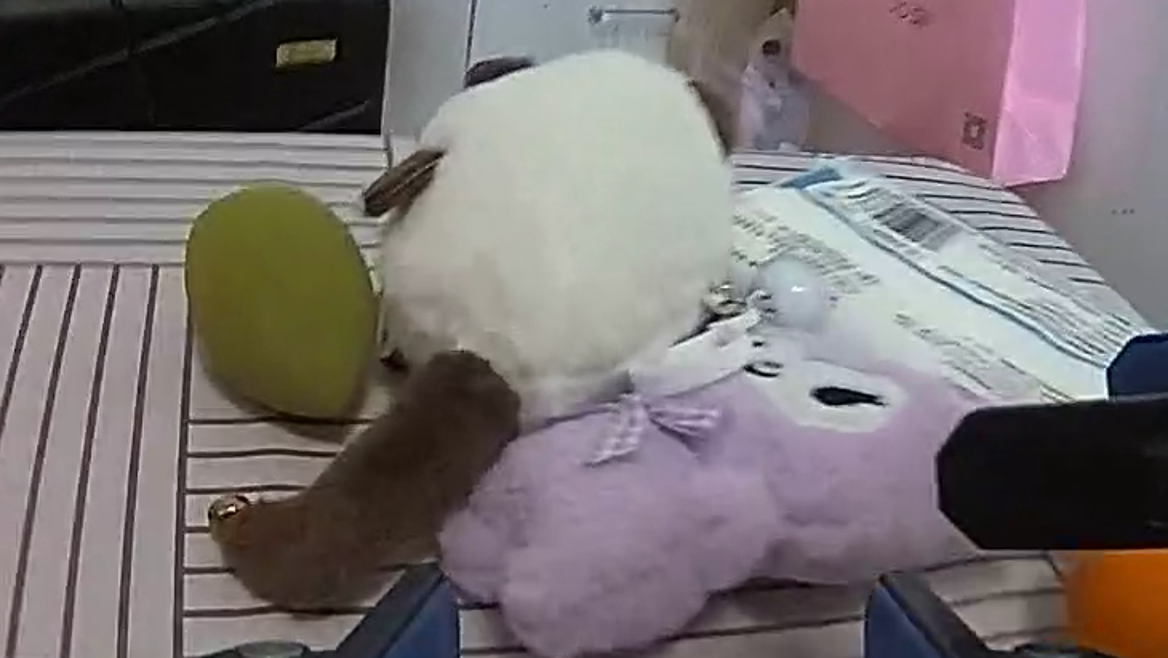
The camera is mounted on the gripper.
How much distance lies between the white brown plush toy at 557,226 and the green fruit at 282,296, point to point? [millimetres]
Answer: 59mm
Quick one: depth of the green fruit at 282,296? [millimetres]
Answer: I'd say 235mm.
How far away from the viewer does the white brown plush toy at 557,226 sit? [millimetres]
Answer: 226mm or so.
